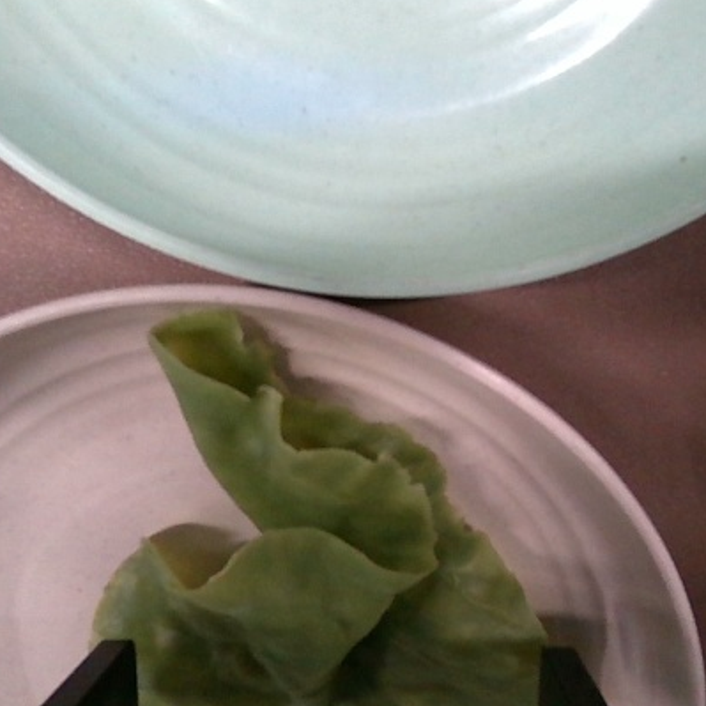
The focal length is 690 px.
Toward the crinkled green lettuce, the pale mint-green plate at (383, 142) must move in the image in this vertical direction: down.
From the jaws, the pale mint-green plate at (383, 142) is off to the right as seen in the photo.
